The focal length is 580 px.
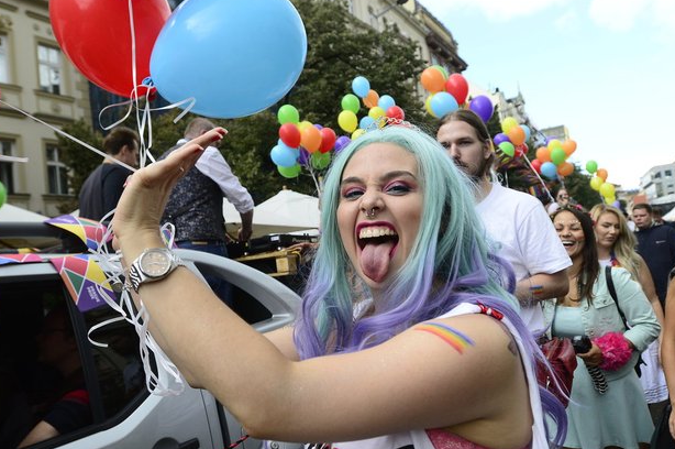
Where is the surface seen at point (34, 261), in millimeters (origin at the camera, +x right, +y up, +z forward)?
(-1094, -134, 2067)

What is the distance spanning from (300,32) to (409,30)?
42.5 meters

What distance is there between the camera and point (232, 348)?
898 mm

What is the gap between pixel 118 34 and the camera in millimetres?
1920

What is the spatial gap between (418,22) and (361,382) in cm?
4509

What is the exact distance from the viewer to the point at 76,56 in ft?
6.46

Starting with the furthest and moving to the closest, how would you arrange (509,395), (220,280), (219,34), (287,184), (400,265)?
1. (287,184)
2. (220,280)
3. (219,34)
4. (400,265)
5. (509,395)

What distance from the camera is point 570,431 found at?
2.95 metres

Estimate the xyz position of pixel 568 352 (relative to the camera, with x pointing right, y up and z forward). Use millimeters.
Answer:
(1133, -630, 2828)

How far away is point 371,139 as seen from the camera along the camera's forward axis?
1358 millimetres

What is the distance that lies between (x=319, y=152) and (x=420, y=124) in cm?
482

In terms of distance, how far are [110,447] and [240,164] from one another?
14.0m

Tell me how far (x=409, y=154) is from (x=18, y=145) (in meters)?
20.0

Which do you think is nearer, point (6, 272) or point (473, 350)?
point (473, 350)

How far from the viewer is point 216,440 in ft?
7.41

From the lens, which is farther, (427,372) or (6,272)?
(6,272)

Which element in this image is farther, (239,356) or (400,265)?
(400,265)

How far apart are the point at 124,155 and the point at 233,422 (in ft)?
8.25

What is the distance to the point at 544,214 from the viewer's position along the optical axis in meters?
2.78

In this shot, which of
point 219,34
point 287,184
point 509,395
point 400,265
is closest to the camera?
point 509,395

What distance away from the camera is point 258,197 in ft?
54.5

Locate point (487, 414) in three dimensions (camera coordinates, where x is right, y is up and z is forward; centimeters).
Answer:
(27, -34, 104)

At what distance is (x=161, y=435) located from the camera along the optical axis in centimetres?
207
